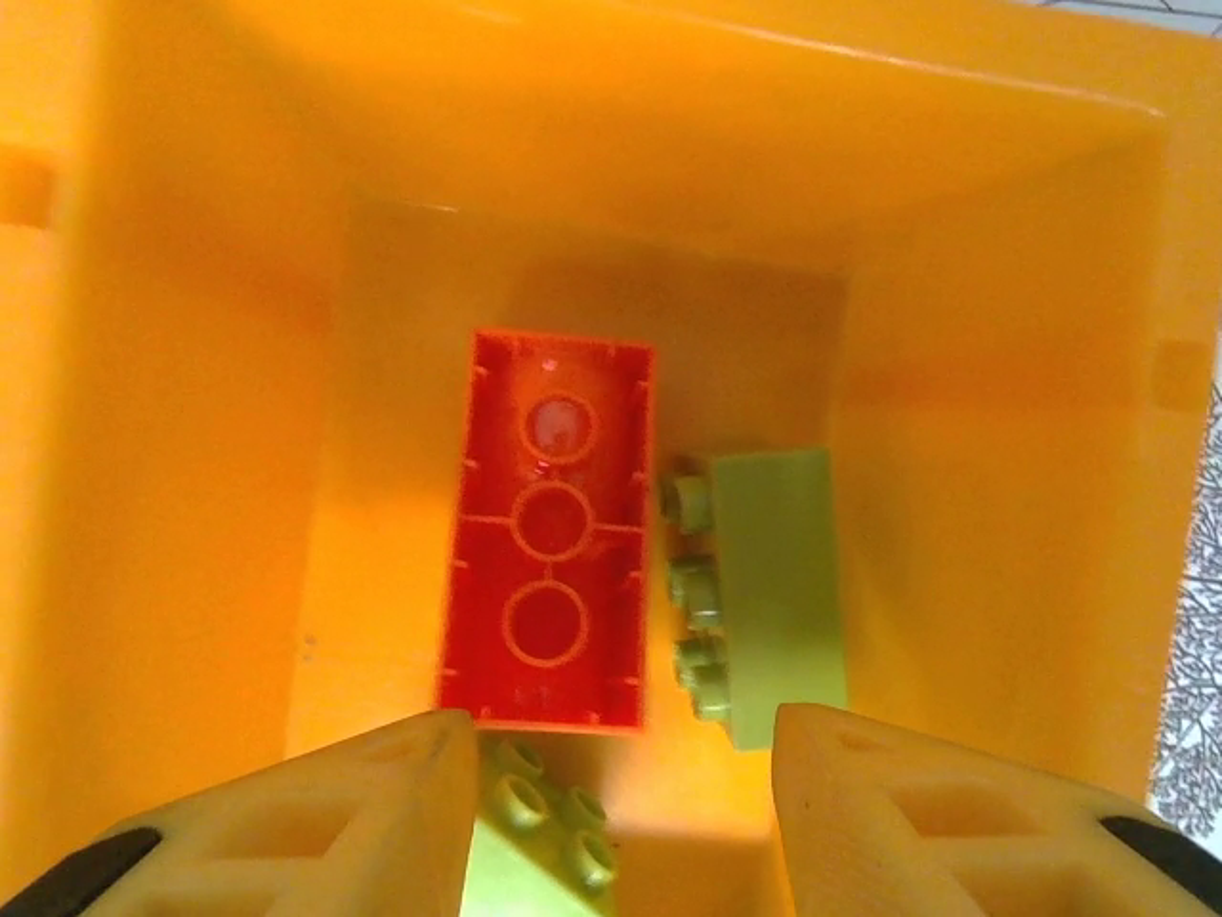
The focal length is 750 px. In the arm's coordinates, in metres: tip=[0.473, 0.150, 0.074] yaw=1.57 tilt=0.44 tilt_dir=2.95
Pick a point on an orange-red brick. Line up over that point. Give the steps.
Orange-red brick: at (548, 554)
Going straight down, the gripper lands at: (613, 694)
Error right in the image ~ -0.009 m
Error up in the image ~ 0.021 m
Image right, in the arm's axes = (cos(yaw), sin(yaw)) = (cos(1.57), sin(1.57)) = (0.001, 1.000)
Image up, in the arm's axes = (-sin(yaw), cos(yaw)) = (-1.000, 0.001)
Move = error right * image right + error up * image up = -0.009 * (0.001, 1.000) + 0.021 * (-1.000, 0.001) = (-0.021, -0.009) m
New position = tip + move = (0.473, 0.150) + (-0.021, -0.009) = (0.452, 0.141) m
Distance to move = sqrt((-0.021)**2 + (-0.009)**2) = 0.023 m
Already lined up (within 0.02 m)? 0.023 >= 0.02, so no
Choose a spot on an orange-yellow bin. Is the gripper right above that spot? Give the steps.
Orange-yellow bin: at (993, 383)
Going straight down, the gripper lands at: (613, 694)
Error right in the image ~ 0.050 m
Error up in the image ~ 0.044 m
Image right, in the arm's axes = (cos(yaw), sin(yaw)) = (cos(1.57), sin(1.57)) = (0.001, 1.000)
Image up, in the arm's axes = (-sin(yaw), cos(yaw)) = (-1.000, 0.001)
Move = error right * image right + error up * image up = 0.050 * (0.001, 1.000) + 0.044 * (-1.000, 0.001) = (-0.044, 0.050) m
New position = tip + move = (0.473, 0.150) + (-0.044, 0.050) = (0.429, 0.200) m
Distance to move = sqrt((-0.044)**2 + 0.050**2) = 0.067 m
Lined up (within 0.02 m)? 0.067 >= 0.02, so no
